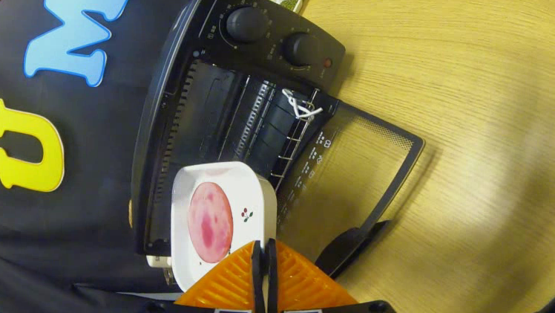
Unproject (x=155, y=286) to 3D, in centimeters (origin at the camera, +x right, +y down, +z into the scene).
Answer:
(-53.5, 67.0, 83.4)

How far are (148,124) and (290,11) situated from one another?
17.6 cm

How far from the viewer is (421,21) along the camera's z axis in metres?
0.186

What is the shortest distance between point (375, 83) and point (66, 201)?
90.7cm

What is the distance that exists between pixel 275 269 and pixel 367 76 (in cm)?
23.7

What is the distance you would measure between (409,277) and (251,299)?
180mm

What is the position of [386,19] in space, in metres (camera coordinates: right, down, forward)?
(0.130, -0.181, 0.220)

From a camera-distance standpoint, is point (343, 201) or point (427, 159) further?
point (343, 201)

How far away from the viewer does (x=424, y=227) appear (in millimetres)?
181

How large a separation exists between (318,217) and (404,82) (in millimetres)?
197

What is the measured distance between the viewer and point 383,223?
21.4 cm

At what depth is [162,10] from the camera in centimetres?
48.7

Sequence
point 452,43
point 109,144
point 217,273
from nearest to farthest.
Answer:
1. point 217,273
2. point 452,43
3. point 109,144

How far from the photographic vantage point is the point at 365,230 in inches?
7.31

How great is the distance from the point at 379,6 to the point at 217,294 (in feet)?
1.137

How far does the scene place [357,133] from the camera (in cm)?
24.8

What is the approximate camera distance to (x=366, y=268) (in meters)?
0.219

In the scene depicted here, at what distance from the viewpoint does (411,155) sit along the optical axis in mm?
162

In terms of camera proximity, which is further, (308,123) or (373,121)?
(308,123)

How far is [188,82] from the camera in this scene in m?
0.186

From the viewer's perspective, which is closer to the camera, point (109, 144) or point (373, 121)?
point (373, 121)

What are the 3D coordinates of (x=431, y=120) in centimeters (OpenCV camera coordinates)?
(14.0, -3.7, 18.7)

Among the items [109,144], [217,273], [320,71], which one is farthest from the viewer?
[109,144]
